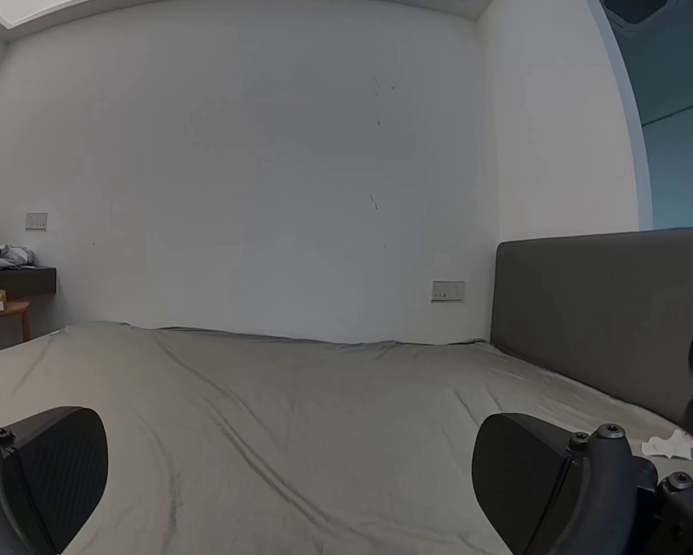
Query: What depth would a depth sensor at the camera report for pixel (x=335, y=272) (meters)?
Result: 1.48
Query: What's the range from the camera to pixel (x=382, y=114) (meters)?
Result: 1.47
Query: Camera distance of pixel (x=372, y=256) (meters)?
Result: 1.50
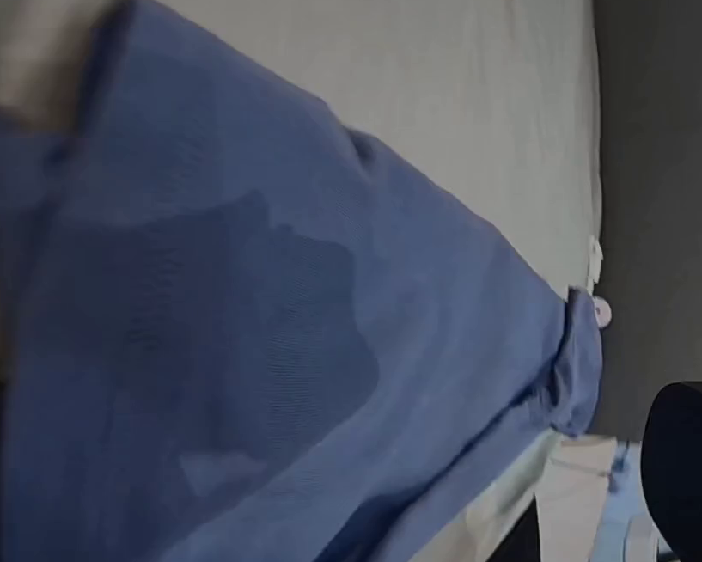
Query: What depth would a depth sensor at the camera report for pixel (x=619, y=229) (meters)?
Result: 1.04
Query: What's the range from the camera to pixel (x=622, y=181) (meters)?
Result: 1.04
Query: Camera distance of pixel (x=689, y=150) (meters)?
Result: 0.96
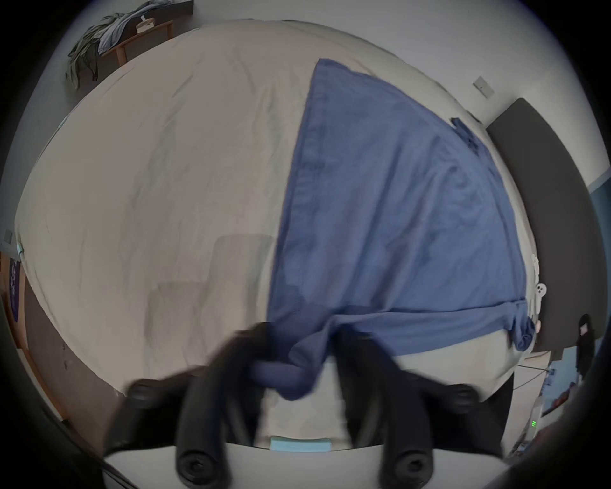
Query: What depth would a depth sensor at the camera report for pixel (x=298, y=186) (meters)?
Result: 0.15
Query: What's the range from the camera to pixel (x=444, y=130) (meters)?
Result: 0.29
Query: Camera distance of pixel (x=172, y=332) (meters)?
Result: 0.10
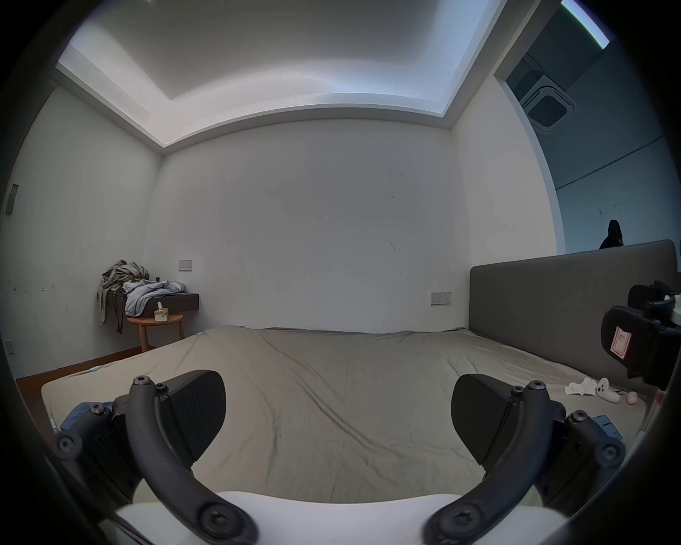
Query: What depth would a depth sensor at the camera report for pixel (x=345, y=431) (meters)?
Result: 0.42
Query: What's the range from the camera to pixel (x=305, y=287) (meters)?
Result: 1.48
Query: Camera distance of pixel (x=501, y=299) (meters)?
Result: 0.99
